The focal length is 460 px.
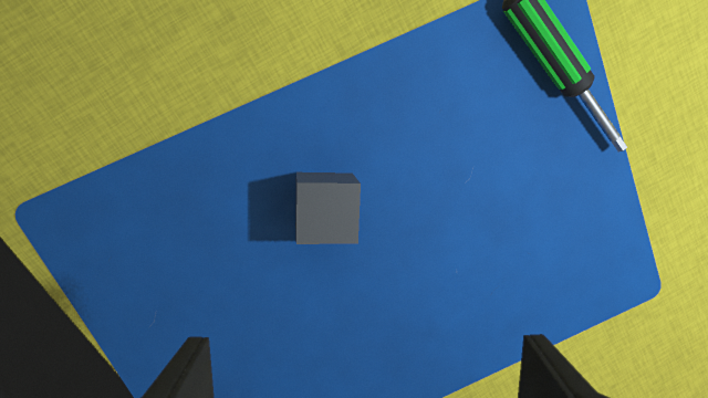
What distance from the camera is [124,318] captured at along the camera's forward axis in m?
0.308

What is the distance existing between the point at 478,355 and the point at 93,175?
0.298 m

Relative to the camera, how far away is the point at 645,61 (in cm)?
31.8

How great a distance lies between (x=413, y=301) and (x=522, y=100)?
16.1 cm

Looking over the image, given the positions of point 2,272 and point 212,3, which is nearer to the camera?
point 212,3

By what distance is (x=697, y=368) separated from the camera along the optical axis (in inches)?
15.13

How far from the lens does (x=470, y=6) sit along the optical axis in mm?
293

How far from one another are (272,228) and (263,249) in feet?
0.052

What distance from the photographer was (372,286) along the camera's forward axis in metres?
0.327

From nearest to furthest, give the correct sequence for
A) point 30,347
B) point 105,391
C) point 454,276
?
point 454,276, point 30,347, point 105,391

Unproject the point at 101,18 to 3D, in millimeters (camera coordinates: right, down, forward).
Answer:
(-147, -106, 267)

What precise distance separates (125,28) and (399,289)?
0.243 metres

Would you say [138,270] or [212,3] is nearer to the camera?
[212,3]

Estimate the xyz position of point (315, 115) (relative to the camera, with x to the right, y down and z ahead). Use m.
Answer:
(-0.025, -0.054, 0.295)

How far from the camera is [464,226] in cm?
32.6

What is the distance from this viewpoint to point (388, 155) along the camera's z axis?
1.008ft

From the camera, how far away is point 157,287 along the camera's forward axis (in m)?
0.306
